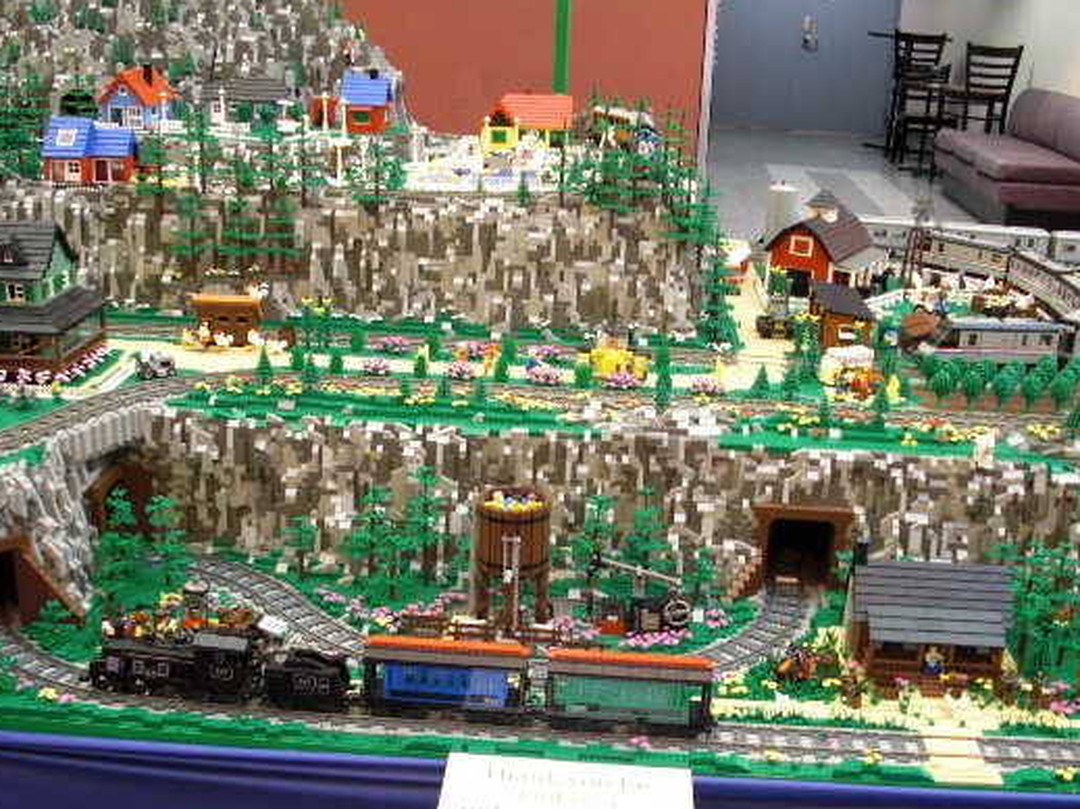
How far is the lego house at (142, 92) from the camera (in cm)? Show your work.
Opposite edges: (98, 97), (176, 97)
Real size ≈ 16.9 cm
Size in the image = 176 - 98 = 78 px
Focal length ≈ 1380 px
Depth = focal length · real size / size in the image = 1380 · 16.9 / 78 = 299.0 cm
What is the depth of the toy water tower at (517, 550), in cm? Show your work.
Opposite edges: (512, 485), (511, 633)
Real size ≈ 21.1 cm
Size in the image = √((512 - 511)² + (633 - 485)²) = 148 px
Depth = focal length · real size / size in the image = 1380 · 21.1 / 148 = 196.7 cm
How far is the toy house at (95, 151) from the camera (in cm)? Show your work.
Opposite edges: (41, 151), (137, 151)
Real size ≈ 17.6 cm
Size in the image = 137 - 41 = 96 px
Depth = focal length · real size / size in the image = 1380 · 17.6 / 96 = 253.0 cm
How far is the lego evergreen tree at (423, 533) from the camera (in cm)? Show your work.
Opposite edges: (431, 467), (423, 583)
Real size ≈ 16.9 cm
Size in the image = √((431 - 423)² + (583 - 467)²) = 116 px
Depth = focal length · real size / size in the image = 1380 · 16.9 / 116 = 201.1 cm
